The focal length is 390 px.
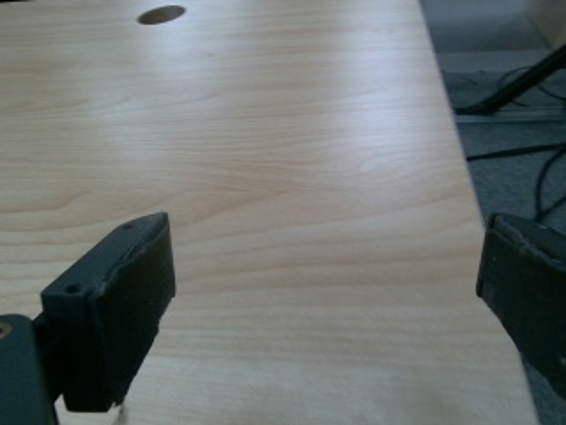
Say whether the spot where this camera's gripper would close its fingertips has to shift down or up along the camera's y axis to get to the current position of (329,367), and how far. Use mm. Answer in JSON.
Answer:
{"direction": "down", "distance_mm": 46}

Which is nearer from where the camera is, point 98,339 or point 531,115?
point 98,339

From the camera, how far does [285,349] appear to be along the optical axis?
0.137 meters

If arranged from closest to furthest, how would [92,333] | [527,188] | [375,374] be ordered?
[92,333] < [375,374] < [527,188]

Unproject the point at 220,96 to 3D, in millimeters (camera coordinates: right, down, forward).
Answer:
(-43, -79, 264)

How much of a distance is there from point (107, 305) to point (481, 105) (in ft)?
4.648

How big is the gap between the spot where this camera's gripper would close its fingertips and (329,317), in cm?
4.5

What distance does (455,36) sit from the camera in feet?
5.539

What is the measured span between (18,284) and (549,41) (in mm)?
1964

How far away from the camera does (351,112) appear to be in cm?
23.2

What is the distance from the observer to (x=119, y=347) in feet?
0.234

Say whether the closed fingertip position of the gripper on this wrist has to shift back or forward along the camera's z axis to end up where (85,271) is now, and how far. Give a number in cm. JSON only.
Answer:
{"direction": "back", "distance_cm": 4.1}

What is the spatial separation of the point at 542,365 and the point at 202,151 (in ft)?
0.623

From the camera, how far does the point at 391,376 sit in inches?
4.95

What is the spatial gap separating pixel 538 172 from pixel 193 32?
3.461ft

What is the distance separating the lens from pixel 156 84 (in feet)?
0.949

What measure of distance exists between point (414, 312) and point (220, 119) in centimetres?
16.7

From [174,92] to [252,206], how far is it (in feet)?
0.445

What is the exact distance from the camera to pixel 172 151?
22.8 centimetres

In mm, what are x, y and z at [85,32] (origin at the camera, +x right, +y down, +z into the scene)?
(-196, -179, 387)

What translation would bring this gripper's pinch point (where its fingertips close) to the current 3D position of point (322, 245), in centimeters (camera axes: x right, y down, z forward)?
(0.5, 0.8, 5.4)

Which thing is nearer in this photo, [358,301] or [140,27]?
[358,301]

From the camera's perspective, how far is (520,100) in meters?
1.281

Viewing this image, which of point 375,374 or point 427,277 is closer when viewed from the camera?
point 375,374

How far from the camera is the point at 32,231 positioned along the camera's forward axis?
0.641 ft

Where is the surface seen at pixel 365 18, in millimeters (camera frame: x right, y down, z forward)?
(71, -167, 327)

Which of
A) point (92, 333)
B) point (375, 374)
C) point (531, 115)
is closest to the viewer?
point (92, 333)
